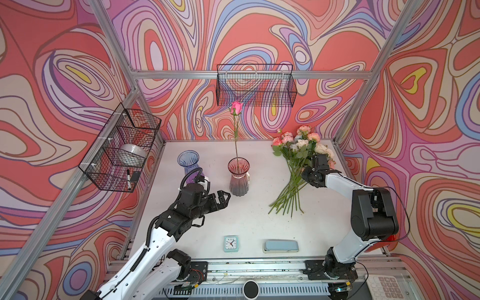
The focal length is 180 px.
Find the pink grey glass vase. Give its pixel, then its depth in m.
(238, 167), 0.893 m
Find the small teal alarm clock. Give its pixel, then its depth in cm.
(229, 241), 80.5 cm
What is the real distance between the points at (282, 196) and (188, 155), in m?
0.52
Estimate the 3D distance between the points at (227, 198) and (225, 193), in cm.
2.7
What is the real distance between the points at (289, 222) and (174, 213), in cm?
56.8
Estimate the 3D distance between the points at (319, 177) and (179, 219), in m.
0.53
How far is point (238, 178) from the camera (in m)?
0.85
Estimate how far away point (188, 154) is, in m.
0.89
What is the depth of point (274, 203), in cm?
93.2
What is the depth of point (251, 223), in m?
0.88
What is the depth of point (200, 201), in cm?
60.2
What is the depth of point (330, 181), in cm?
67.5
